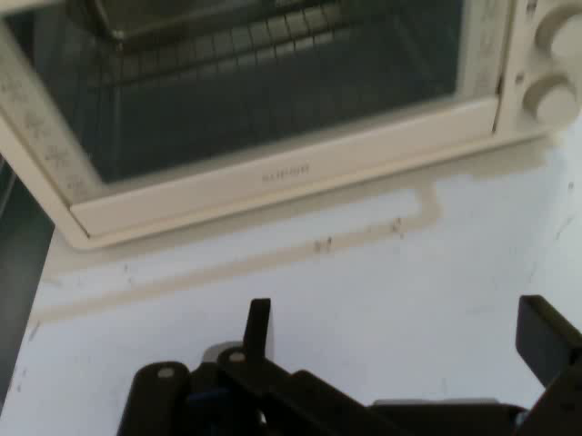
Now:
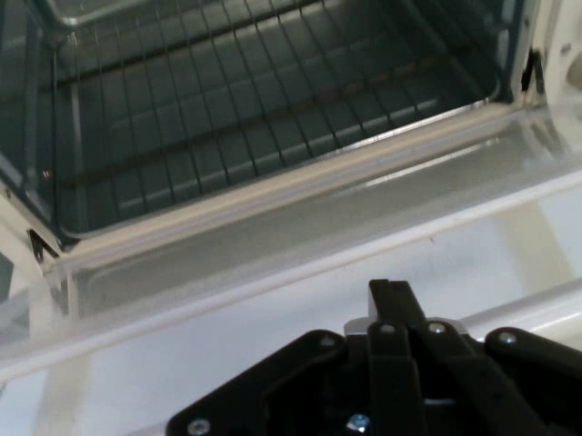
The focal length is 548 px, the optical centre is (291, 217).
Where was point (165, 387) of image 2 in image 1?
[170, 331]
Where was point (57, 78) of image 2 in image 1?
[104, 80]
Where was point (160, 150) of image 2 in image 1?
[184, 145]
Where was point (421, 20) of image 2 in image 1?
[415, 50]
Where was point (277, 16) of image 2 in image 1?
[294, 41]
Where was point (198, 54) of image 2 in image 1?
[224, 69]
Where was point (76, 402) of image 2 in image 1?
[97, 339]
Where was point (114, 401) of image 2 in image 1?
[127, 339]
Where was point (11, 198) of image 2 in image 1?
[61, 167]
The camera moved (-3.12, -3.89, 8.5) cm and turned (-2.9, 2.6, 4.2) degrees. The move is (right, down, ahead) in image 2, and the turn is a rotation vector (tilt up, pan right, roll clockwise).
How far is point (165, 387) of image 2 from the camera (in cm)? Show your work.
In image 1: (170, 331)
Lens distortion: small
Without the rotation = (170, 331) rotated by (2.9, -2.6, -4.2) degrees = (153, 313)
Shift in y = 313 - 387 = -74 px
Pixels from centre = 313 - 217 = 96 px
Depth = (focal length * move down - pixels from centre * move ahead) / shift = (548 * (-3.89) - 96 * 8.5) / (-74) = (-2131.72 - 816) / (-74) = -2947.72 / (-74) = 39.8 cm
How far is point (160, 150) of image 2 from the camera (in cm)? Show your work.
In image 1: (184, 145)
Lens distortion: small
Without the rotation = (184, 145) rotated by (2.9, -2.6, -4.2) degrees = (151, 125)
Shift in y = 125 - 150 = -25 px
Pixels from centre = 125 - 217 = -92 px
Depth = (focal length * move down - pixels from centre * move ahead) / shift = (548 * (-3.89) - (-92) * 8.5) / (-25) = (-2131.72 - (-782)) / (-25) = -1349.72 / (-25) = 54.0 cm
